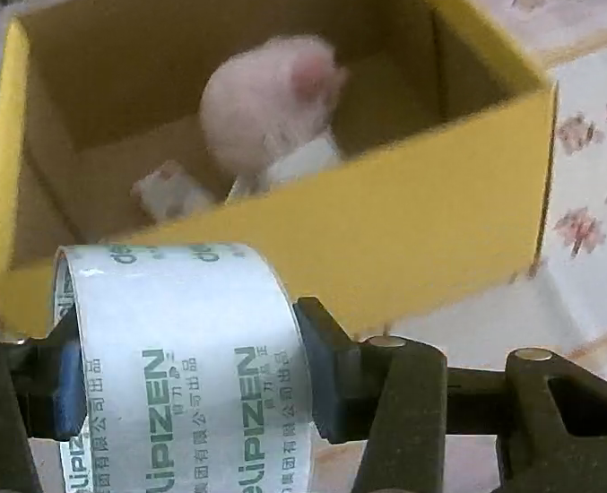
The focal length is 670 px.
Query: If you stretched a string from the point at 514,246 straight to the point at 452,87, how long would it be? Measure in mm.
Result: 96 millimeters
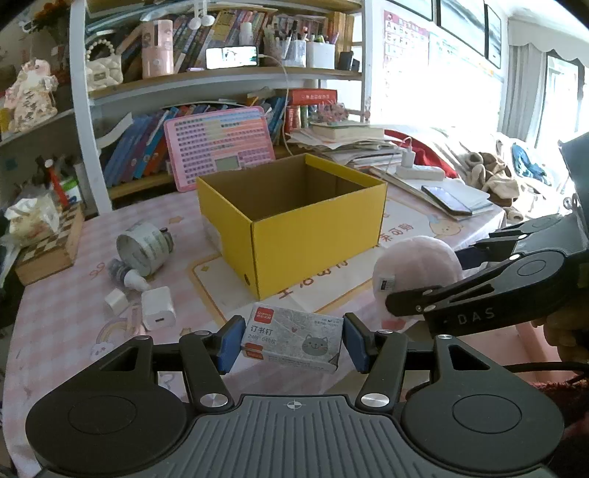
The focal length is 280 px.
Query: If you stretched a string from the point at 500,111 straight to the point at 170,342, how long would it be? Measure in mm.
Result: 3743 millimeters
